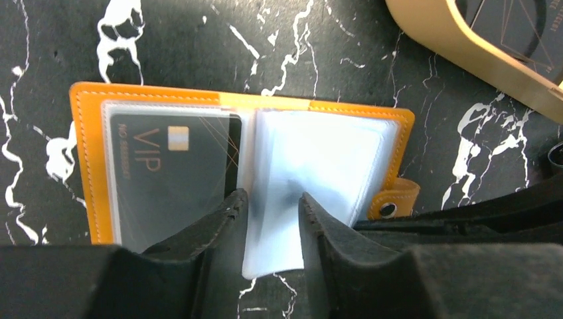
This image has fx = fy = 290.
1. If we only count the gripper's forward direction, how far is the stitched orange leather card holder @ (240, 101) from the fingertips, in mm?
23 millimeters.
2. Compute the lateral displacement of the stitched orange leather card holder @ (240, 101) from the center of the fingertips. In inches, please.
Left by 0.6 inches.
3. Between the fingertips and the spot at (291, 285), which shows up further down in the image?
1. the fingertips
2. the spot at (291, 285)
2.
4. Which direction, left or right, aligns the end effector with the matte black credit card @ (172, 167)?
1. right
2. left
2.
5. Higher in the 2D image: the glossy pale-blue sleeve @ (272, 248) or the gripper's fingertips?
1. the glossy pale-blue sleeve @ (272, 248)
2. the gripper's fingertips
2.
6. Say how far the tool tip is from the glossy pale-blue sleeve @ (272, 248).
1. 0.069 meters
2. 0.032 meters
2.
